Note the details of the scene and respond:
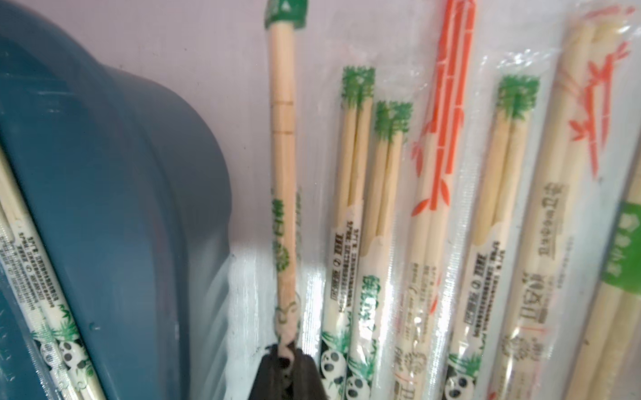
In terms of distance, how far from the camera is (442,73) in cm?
10.2

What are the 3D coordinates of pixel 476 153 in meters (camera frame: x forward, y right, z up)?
(0.108, 0.050, 0.014)

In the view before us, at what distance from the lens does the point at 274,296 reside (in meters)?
0.128

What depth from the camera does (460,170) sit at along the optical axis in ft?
0.358

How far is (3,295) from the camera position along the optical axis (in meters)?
0.132

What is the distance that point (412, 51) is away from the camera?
10.3cm

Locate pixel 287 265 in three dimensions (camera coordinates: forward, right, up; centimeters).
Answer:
(7.5, -0.9, -1.5)

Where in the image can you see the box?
[131,170]

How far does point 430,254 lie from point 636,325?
6.9cm

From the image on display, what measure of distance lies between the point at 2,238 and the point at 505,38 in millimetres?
214

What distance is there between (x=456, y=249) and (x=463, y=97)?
0.049 meters

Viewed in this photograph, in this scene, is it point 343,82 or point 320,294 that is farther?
point 320,294

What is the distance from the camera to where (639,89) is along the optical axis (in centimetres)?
10.1

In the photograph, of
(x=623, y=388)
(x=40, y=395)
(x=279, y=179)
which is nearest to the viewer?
(x=279, y=179)

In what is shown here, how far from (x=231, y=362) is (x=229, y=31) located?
132mm

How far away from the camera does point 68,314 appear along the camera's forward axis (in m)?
0.131

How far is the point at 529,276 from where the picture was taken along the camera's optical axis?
115 millimetres

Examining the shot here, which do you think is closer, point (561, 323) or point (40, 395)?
point (561, 323)
